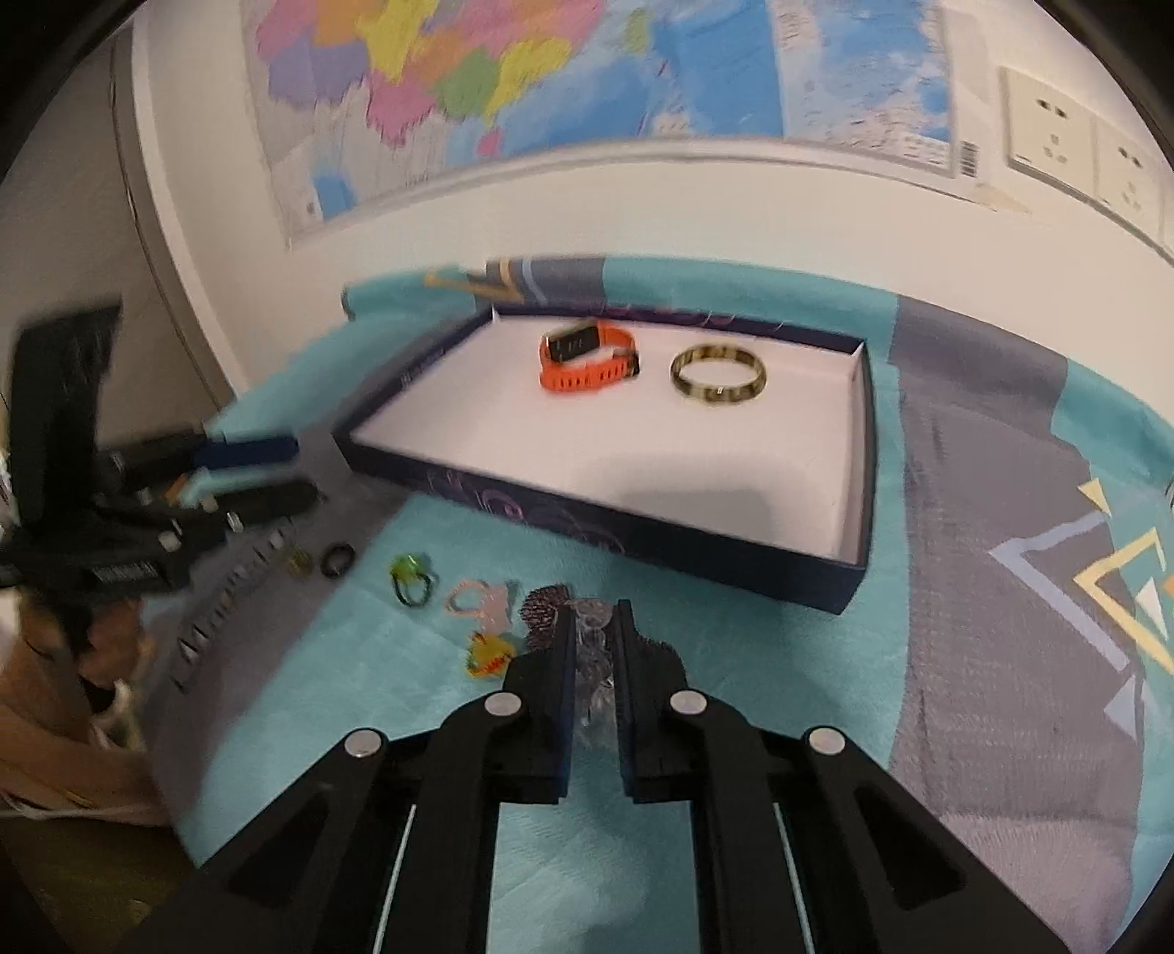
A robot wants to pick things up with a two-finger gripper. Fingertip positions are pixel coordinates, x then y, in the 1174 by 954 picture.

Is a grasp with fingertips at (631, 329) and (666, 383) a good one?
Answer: No

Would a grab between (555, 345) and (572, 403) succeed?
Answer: Yes

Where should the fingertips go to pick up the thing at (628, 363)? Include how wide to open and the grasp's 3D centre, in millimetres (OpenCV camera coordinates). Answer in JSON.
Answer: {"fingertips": [[530, 374], [652, 353]], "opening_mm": 85, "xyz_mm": [0, -99, 298]}

